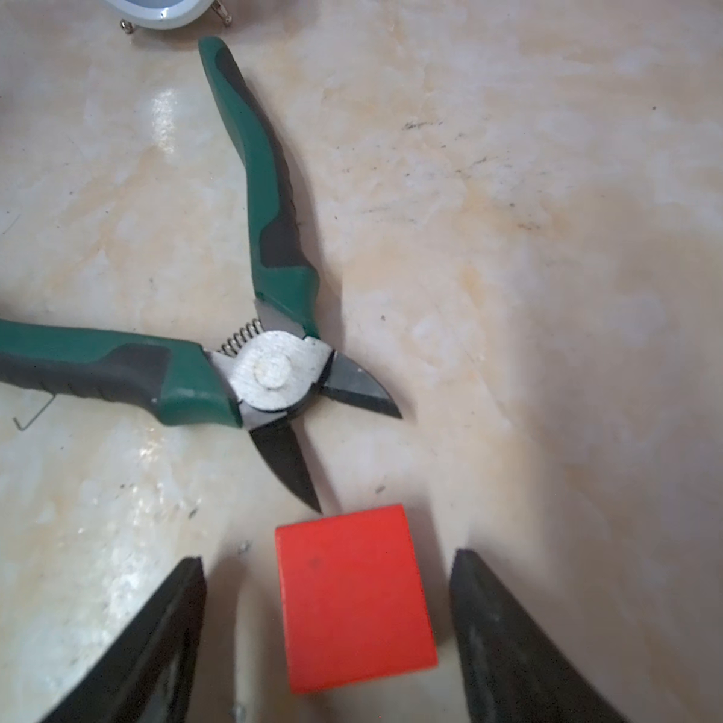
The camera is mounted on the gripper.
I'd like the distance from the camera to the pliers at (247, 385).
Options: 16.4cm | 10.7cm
10.7cm
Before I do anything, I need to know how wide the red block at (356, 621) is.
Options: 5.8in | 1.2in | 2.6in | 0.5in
1.2in
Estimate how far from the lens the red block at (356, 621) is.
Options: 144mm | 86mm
86mm
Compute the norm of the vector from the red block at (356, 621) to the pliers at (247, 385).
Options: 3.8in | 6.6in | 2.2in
2.2in
